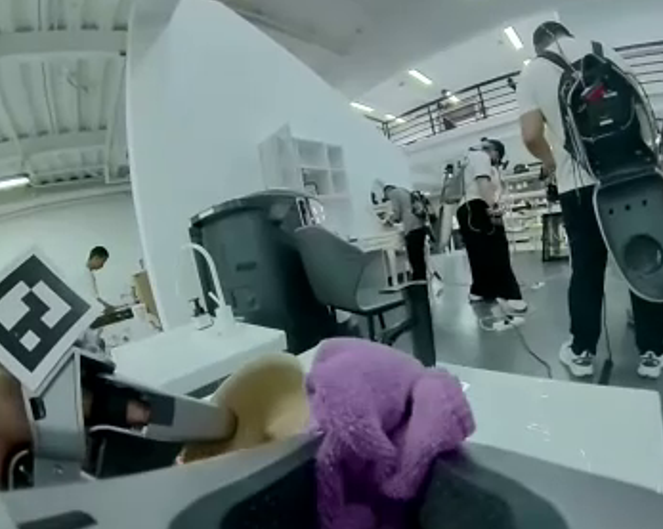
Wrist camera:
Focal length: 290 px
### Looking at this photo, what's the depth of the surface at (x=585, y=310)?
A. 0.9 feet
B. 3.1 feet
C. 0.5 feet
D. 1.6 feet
B. 3.1 feet

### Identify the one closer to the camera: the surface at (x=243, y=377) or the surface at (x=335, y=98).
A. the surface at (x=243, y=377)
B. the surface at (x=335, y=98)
A. the surface at (x=243, y=377)

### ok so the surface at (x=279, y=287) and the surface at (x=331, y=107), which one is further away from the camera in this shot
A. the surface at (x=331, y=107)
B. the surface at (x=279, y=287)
A. the surface at (x=331, y=107)

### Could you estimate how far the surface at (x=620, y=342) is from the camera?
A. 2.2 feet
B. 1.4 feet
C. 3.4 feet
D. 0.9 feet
C. 3.4 feet

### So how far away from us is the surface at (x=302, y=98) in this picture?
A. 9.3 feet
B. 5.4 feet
A. 9.3 feet

